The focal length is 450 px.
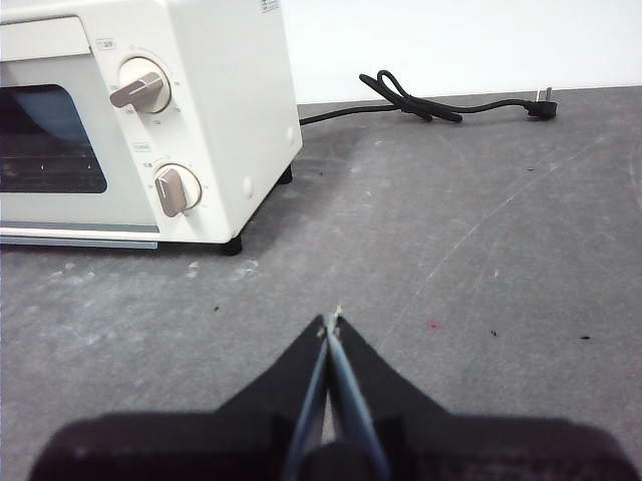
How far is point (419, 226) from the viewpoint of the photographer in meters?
0.40

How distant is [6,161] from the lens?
0.38m

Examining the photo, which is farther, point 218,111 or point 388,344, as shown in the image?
point 218,111

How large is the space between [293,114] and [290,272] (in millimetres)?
202

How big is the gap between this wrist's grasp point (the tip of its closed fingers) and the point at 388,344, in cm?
16.5

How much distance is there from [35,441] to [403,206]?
334mm

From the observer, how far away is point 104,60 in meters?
0.30

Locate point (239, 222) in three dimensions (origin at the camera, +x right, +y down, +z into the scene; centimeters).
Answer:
(-7.4, -1.3, 37.3)

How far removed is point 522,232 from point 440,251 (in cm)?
7.2

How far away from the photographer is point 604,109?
59.4 centimetres

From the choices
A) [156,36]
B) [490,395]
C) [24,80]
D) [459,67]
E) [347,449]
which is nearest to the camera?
[347,449]

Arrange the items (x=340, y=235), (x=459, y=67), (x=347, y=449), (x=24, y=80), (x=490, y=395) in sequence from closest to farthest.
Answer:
1. (x=347, y=449)
2. (x=490, y=395)
3. (x=24, y=80)
4. (x=340, y=235)
5. (x=459, y=67)

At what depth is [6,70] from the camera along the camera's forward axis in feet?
1.05

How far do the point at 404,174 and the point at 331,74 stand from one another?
0.33 metres

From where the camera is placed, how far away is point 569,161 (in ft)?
1.57

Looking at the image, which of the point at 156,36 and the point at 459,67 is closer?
the point at 156,36

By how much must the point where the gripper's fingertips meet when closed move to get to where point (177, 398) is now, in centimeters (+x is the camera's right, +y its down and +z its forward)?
(-9.1, 7.0, 13.8)

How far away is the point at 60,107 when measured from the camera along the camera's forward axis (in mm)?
331

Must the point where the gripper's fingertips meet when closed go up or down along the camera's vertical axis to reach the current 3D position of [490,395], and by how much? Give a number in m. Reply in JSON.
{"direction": "down", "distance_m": 0.060}

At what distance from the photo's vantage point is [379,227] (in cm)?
41.0

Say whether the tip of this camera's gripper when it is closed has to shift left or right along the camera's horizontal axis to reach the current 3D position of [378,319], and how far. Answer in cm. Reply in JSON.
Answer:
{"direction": "right", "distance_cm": 3.4}

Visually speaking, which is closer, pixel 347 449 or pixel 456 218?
pixel 347 449

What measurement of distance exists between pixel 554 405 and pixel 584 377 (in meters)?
0.03

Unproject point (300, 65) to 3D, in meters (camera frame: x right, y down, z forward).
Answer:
(-0.048, -0.288, 0.752)

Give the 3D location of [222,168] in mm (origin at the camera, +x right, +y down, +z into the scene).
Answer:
(-81, -53, 341)

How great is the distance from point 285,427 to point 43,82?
34.7cm

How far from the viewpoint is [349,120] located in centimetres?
67.3
